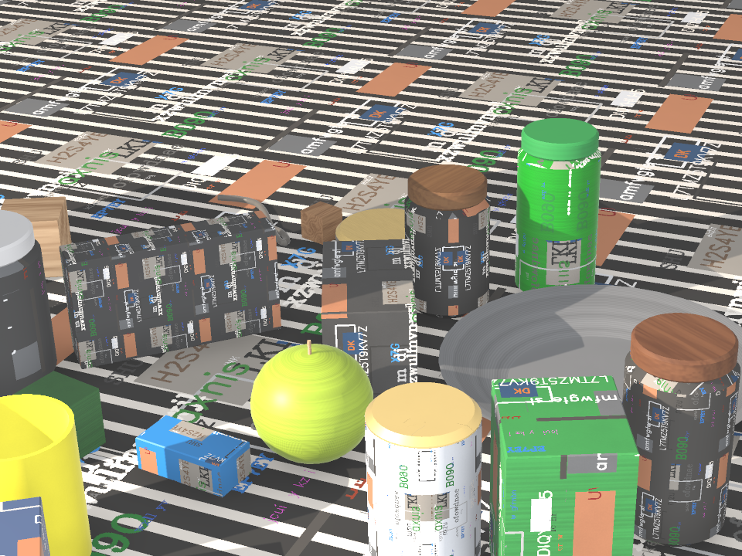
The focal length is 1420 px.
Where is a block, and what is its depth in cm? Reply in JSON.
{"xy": [320, 222], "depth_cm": 126.9}
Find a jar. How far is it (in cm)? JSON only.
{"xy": [682, 425], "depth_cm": 82.8}
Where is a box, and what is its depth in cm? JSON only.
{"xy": [561, 469], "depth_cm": 75.7}
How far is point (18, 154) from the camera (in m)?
1.50
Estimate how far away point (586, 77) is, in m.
1.67
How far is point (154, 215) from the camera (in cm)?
134.7
